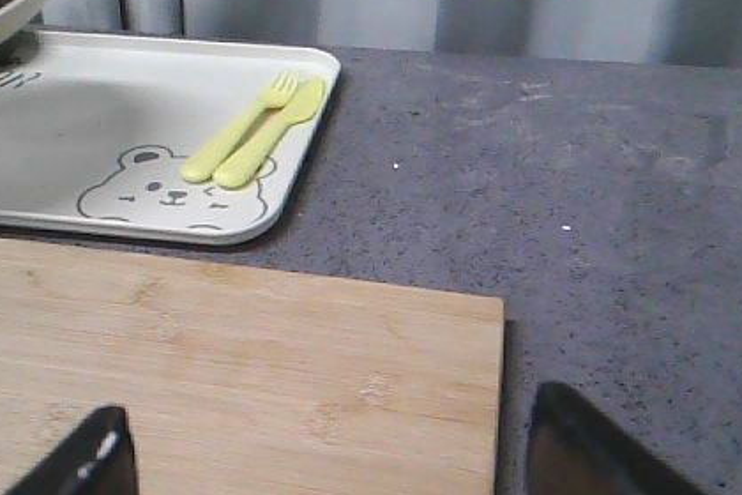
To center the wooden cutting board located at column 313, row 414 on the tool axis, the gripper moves 0.8 centimeters left and 12.8 centimeters down.
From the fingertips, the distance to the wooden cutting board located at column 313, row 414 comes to 24.4 centimeters.
